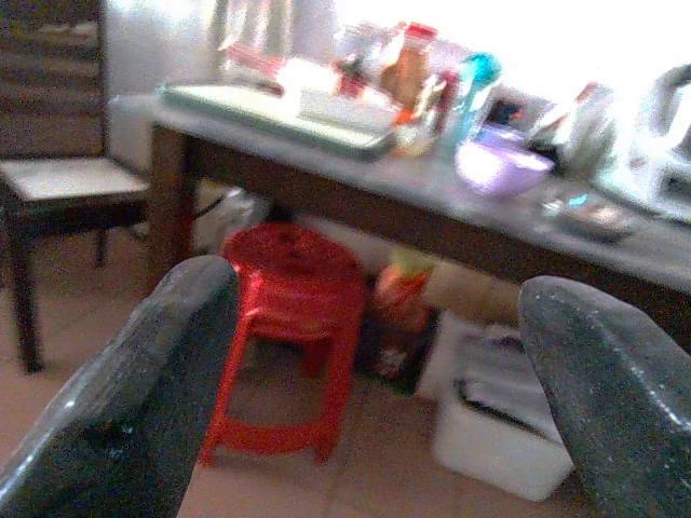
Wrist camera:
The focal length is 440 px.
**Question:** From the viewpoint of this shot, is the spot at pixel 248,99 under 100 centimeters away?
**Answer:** Yep.

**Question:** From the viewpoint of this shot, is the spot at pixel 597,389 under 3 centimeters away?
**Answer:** Nope.

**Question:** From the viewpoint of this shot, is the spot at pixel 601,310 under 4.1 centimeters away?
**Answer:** Nope.

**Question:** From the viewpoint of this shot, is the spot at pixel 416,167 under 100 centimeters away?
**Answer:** Yep.

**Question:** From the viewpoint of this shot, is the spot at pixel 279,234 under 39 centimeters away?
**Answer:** Nope.

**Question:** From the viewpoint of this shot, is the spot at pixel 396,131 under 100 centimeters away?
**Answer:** Yep.

